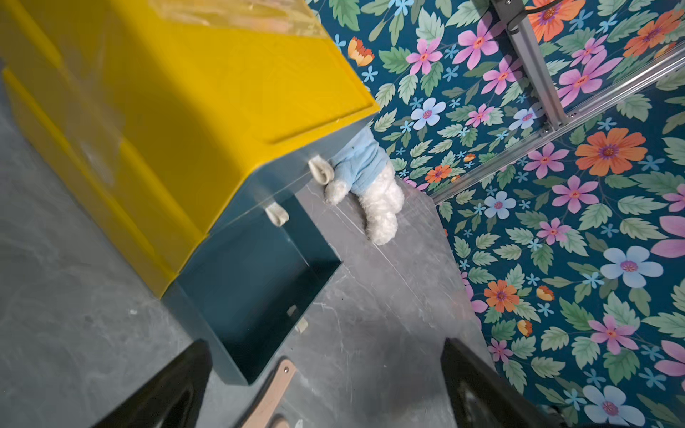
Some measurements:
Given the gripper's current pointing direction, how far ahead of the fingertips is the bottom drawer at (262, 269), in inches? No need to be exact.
8 inches forward.

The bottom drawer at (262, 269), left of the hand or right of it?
Left, as far as I can tell.

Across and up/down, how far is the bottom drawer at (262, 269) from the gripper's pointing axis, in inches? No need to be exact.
It's 4 inches left and 5 inches down.

